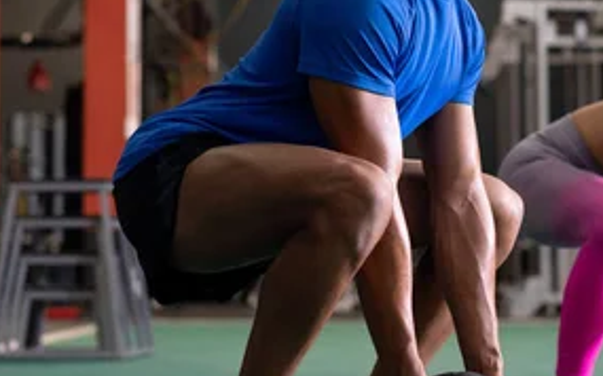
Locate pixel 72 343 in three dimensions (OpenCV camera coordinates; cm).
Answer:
(-96, 65, 609)

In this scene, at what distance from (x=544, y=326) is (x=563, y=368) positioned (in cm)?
468

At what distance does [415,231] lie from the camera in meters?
2.10

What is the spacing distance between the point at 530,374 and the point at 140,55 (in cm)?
461

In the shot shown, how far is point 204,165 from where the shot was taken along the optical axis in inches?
71.8

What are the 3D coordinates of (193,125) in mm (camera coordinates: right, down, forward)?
(-142, -82, 1904)

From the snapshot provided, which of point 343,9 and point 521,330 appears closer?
point 343,9

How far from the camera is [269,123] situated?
6.19 ft

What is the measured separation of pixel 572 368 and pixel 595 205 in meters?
0.31

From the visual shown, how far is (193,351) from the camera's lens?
18.1 feet

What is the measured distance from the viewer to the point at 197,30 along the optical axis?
413 inches

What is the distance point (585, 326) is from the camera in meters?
2.70

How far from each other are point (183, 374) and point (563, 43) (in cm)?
452

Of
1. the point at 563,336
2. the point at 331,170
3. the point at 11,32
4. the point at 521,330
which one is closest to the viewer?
the point at 331,170

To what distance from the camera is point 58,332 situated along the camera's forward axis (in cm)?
667

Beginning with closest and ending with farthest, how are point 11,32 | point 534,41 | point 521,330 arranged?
point 521,330
point 534,41
point 11,32

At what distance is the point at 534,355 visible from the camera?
209 inches

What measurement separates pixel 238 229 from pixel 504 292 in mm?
6996

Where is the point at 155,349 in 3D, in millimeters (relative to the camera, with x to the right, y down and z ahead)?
(-563, 622, 5624)

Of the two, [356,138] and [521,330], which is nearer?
[356,138]

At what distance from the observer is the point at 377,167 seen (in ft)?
5.74

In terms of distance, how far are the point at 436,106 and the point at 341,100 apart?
0.28 meters

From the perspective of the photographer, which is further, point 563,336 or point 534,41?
point 534,41
